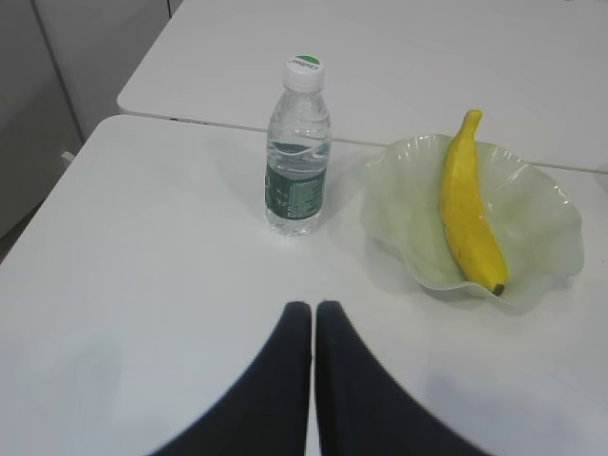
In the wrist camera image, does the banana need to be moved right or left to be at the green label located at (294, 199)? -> Left
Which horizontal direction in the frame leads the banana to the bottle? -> Left
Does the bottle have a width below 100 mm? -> Yes
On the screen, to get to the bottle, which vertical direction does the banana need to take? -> Up
